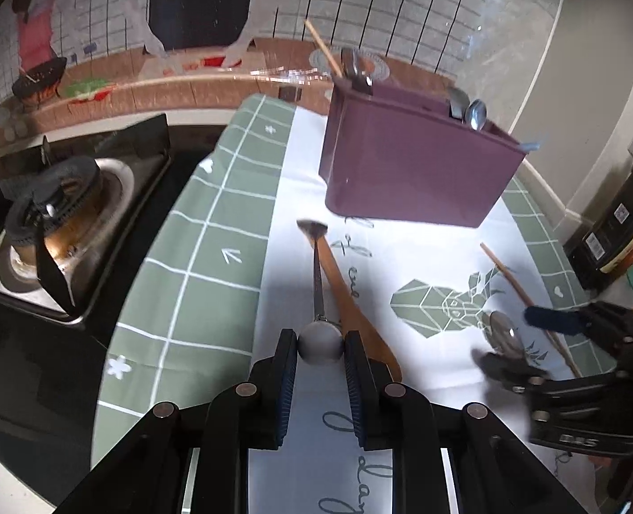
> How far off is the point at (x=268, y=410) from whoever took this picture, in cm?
6.9 cm
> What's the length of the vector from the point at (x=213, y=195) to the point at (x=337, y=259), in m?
0.116 m
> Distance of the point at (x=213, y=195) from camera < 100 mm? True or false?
false
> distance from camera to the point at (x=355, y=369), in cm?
9.0 cm
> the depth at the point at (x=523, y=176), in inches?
13.4 in
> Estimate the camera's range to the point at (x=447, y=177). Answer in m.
0.208 m
